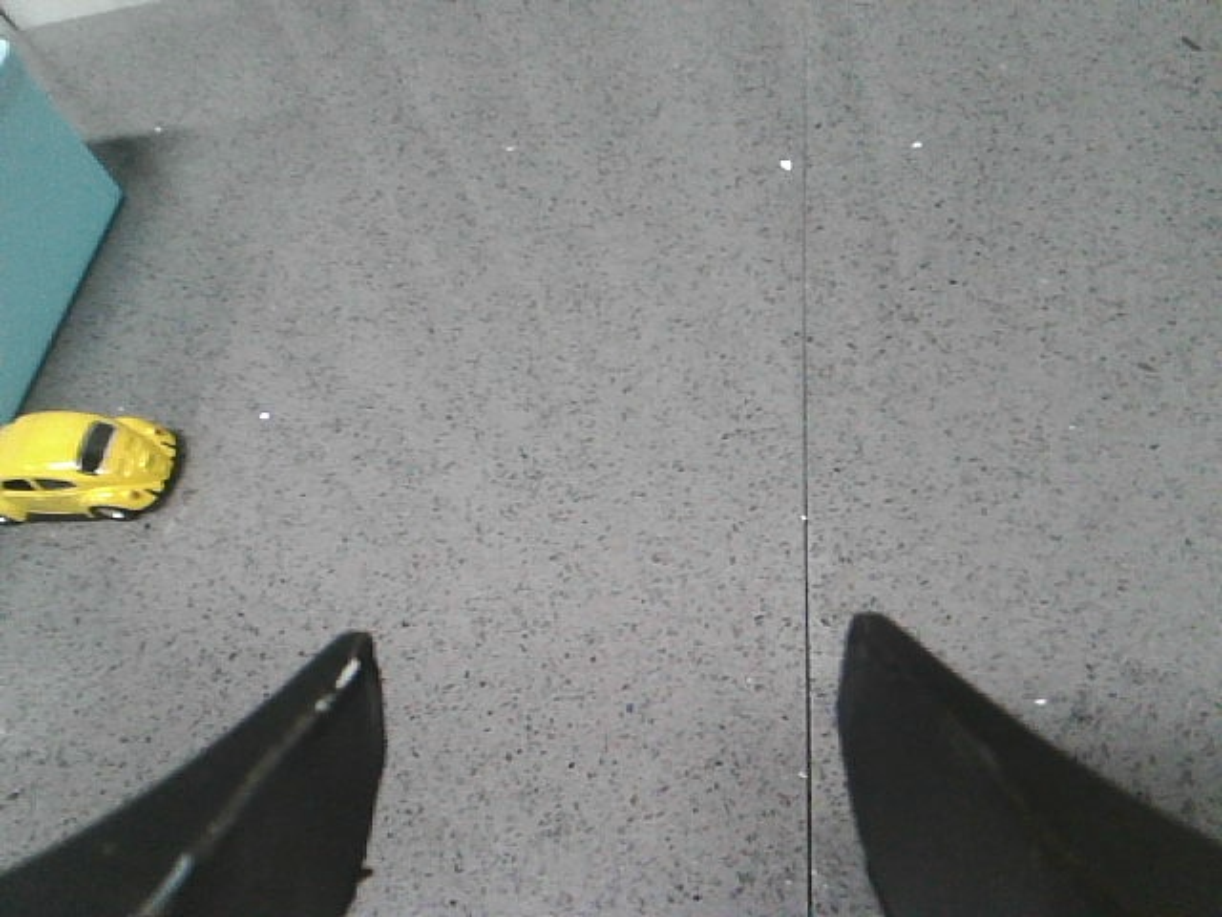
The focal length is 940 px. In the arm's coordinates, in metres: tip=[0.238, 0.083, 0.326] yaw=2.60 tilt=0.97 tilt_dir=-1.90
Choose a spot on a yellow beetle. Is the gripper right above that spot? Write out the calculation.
Yellow beetle: pixel (69, 463)
Going straight down, the gripper lands at: (843, 908)
Offset right in the picture ≈ -0.305 m
Offset up in the picture ≈ 0.189 m
Picture right, in the arm's axes = (cos(yaw), sin(yaw)) = (cos(2.60), sin(2.60)) = (-0.857, 0.516)
Picture up, in the arm's axes = (-sin(yaw), cos(yaw)) = (-0.516, -0.857)
Move = offset right × picture right + offset up × picture up = -0.305 × (-0.857, 0.516) + 0.189 × (-0.516, -0.857) = (0.164, -0.319) m
Target = tip + move = (0.238, 0.083) + (0.164, -0.319) = (0.402, -0.236) m
Distance to move = √(0.164² + (-0.319)²) = 0.359 m
Lined up (within 0.02 m)? 0.359 ≥ 0.02, so no
